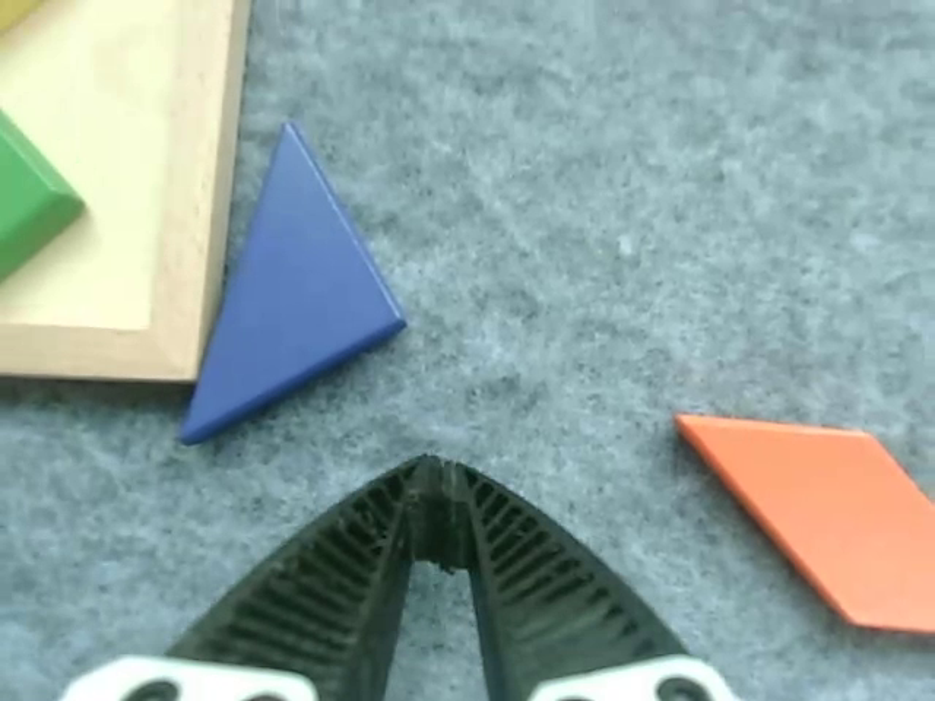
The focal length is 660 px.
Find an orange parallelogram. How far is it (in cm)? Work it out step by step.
Position in the image: (818, 510)
Endpoints: (779, 548), (886, 451)
Span in the image = √((886 − 779)² + (548 − 451)²) = 144 px
True span ≈ 2.7 cm
Depth = focal length × true span / span in the image = 660 × 2.7 / 144 = 12.4 cm
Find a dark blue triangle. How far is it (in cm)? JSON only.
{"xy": [287, 294], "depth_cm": 12.6}
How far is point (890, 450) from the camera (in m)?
0.134
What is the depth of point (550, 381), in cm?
13.4
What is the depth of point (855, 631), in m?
0.129
